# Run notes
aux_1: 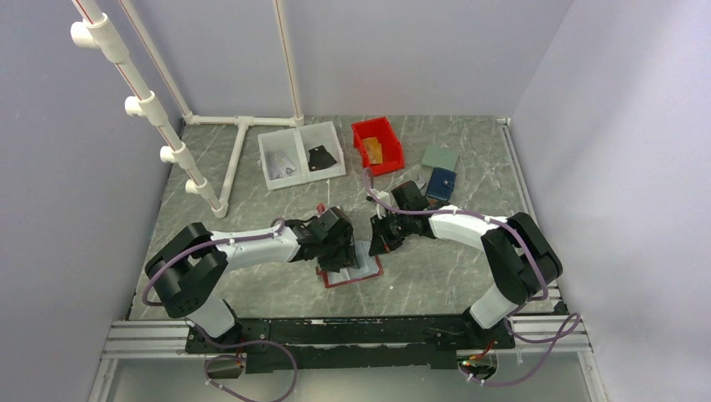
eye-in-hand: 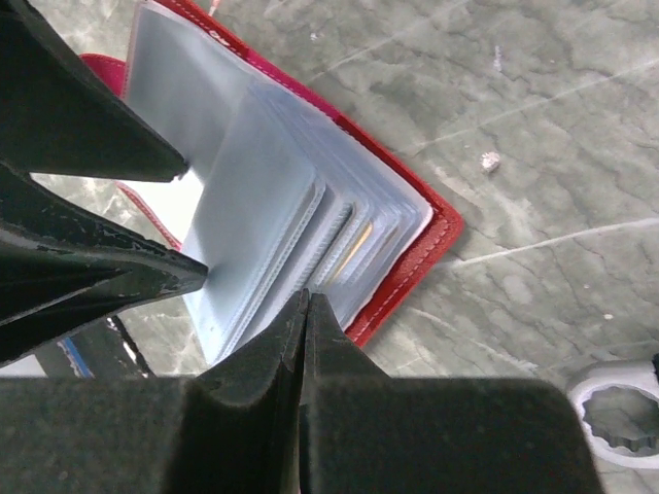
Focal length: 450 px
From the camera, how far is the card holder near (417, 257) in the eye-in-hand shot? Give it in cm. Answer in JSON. {"estimate_cm": 14.5}
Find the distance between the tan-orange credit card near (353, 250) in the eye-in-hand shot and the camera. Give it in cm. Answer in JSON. {"estimate_cm": 14.0}
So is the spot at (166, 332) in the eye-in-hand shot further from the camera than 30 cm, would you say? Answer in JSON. {"estimate": false}
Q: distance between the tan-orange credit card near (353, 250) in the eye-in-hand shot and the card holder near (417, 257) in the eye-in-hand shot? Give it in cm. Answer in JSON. {"estimate_cm": 2.2}
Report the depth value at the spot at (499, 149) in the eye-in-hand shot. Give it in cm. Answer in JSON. {"estimate_cm": 13.3}
